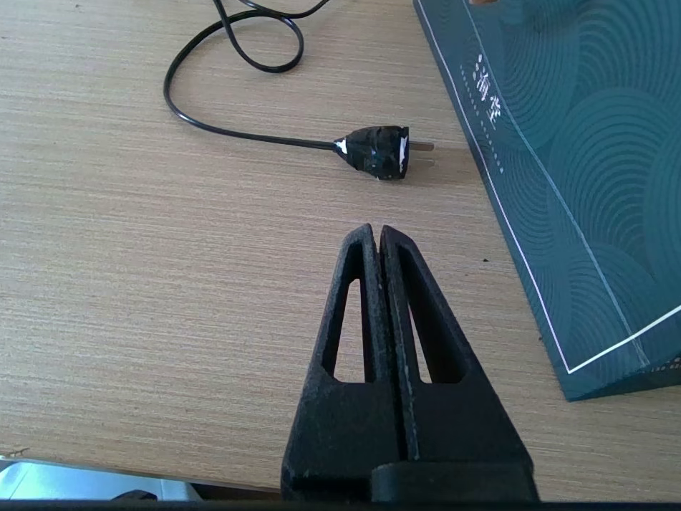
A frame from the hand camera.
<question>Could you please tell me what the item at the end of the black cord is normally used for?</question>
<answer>Connecting a device to mains power</answer>
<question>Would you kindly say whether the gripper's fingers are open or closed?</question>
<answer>Closed</answer>
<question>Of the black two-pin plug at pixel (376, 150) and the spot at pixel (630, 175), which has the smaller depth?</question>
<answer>the spot at pixel (630, 175)</answer>
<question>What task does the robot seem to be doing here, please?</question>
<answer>Reaching to pick up a plug</answer>
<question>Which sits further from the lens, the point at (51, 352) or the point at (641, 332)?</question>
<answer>the point at (51, 352)</answer>
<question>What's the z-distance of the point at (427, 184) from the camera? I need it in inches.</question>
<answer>10.8 inches</answer>
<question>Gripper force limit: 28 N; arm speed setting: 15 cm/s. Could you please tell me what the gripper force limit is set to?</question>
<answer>The gripper force limit is set to 28 N.</answer>
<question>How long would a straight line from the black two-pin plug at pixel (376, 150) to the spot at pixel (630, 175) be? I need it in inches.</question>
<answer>5.1 inches</answer>
